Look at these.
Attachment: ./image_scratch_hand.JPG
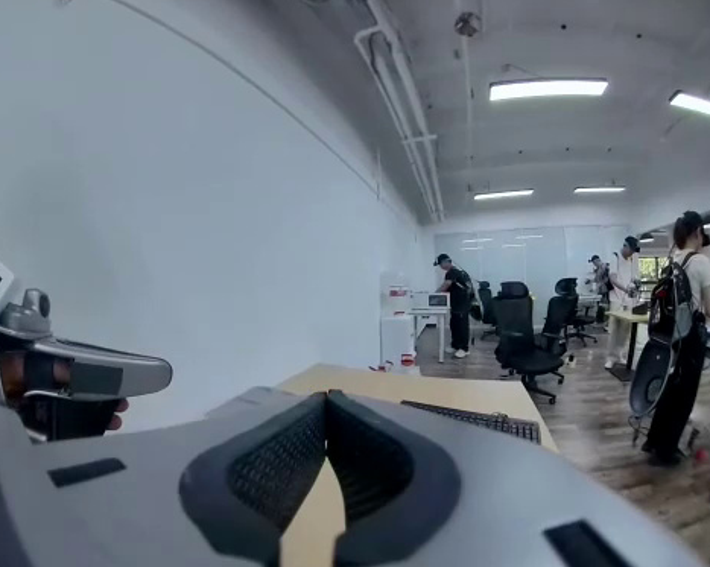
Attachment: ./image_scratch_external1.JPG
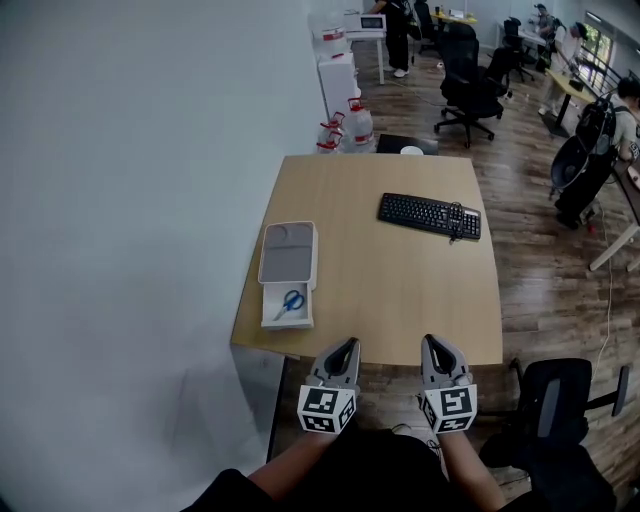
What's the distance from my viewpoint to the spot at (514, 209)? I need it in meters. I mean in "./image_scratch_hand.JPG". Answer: 4.58 meters
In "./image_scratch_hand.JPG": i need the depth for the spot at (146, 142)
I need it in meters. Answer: 0.44 meters
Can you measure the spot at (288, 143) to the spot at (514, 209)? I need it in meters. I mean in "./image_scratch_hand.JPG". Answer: 5.39 meters
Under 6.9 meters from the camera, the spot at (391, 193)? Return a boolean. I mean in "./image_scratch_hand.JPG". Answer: true
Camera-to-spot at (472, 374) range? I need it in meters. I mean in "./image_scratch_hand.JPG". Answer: 2.65 meters
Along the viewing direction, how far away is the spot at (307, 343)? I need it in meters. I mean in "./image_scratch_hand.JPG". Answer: 1.17 meters
